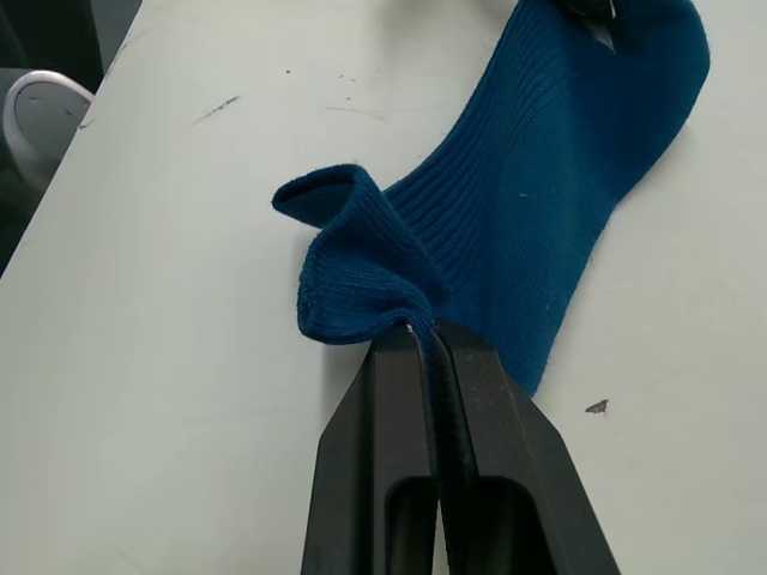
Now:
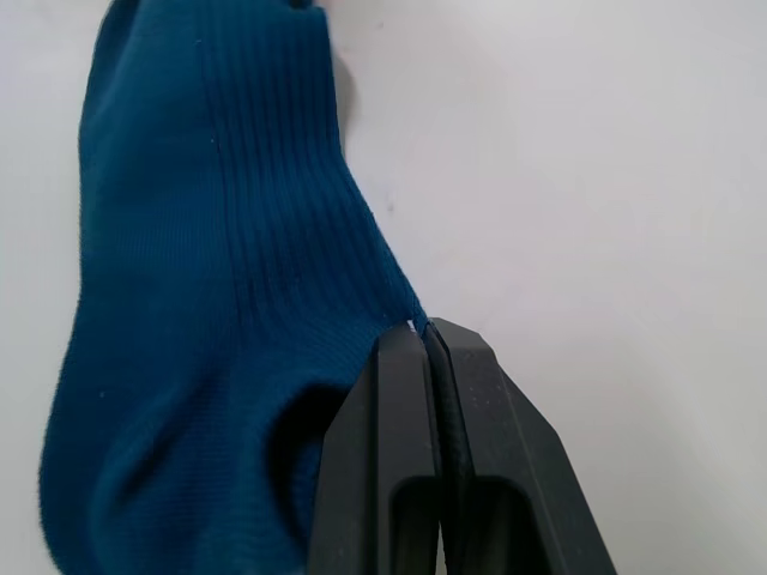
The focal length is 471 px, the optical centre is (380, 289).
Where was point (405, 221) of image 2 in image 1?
[606, 272]
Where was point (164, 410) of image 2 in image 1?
hidden
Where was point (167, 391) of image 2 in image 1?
hidden
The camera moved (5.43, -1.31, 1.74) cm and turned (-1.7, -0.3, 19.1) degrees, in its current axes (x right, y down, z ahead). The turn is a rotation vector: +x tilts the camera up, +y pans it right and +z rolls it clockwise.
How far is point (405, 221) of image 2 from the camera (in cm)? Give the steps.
In image 1: (606, 272)
Lens distortion: small
With the camera's turn undone = (606, 272) rotated by (1.7, 0.3, -19.1) degrees = (589, 184)
Shift in x = 589 - 405 = 184 px
Pixels from centre = 589 - 380 = 209 px
Depth = (focal length * move right - pixels from centre * move ahead) / shift = (471 * 5.43 - 209 * 1.74) / 184 = (2557.53 - 363.66) / 184 = 2193.87 / 184 = 11.9 cm
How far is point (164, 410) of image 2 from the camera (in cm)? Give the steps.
In image 1: hidden, so can't triangulate
Depth: about 9.3 cm
